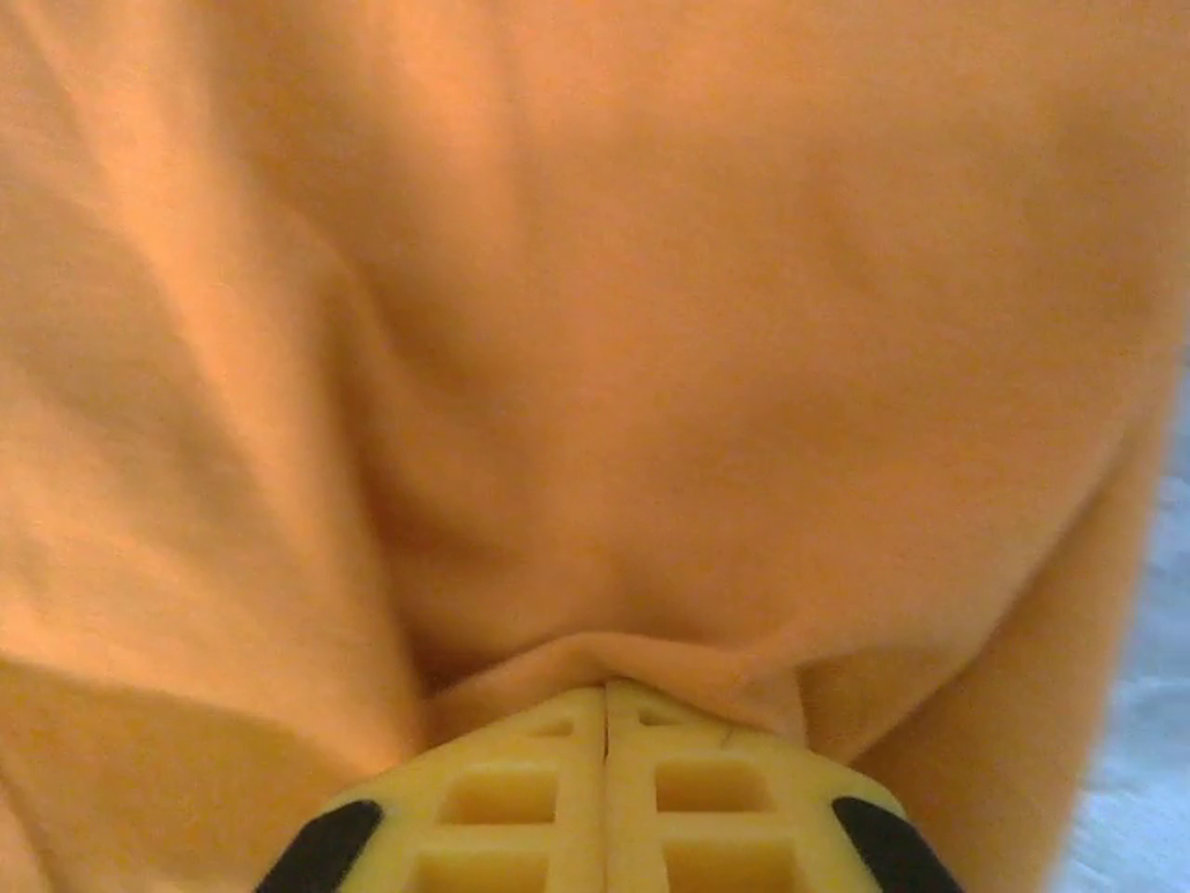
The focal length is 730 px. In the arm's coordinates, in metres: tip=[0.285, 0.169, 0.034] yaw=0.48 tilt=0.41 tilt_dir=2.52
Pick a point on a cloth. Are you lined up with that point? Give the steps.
Cloth: pixel (476, 361)
Going straight down, the gripper lands at: (613, 703)
Gap right in the image ≈ -0.018 m
Gap up in the image ≈ 0.047 m
Image right, in the arm's axes = (cos(yaw), sin(yaw)) = (cos(0.48), sin(0.48)) = (0.887, 0.462)
Image up, in the arm's axes = (-sin(yaw), cos(yaw)) = (-0.462, 0.887)
Move = gap right × image right + gap up × image up = -0.018 × (0.887, 0.462) + 0.047 × (-0.462, 0.887) = (-0.038, 0.033) m
New position = tip + move = (0.285, 0.169) + (-0.038, 0.033) = (0.247, 0.202) m
Distance to move = √((-0.038)² + 0.033²) = 0.050 m
Lined up (within 0.02 m)? 0.050 ≥ 0.02, so no
